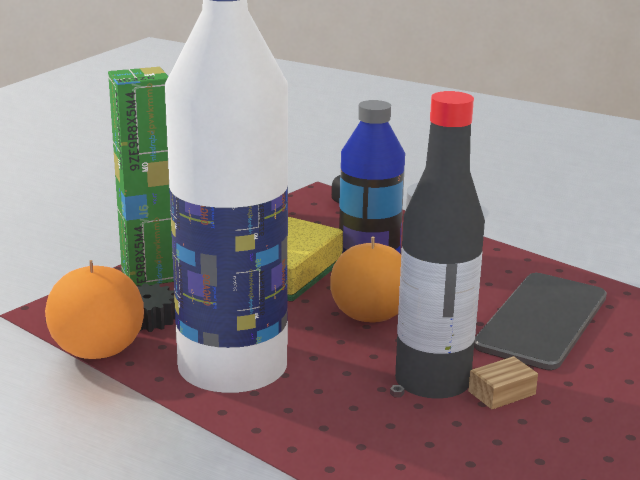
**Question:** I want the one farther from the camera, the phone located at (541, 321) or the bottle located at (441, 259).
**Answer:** phone

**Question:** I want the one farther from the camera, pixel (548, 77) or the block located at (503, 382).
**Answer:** pixel (548, 77)

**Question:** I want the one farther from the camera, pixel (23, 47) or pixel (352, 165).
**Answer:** pixel (23, 47)

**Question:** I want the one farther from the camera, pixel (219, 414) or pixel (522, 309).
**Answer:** pixel (522, 309)

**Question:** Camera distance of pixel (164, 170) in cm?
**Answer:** 95.7

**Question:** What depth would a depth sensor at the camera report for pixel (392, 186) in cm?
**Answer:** 100.7

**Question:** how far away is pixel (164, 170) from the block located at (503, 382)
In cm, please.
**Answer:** 35.1

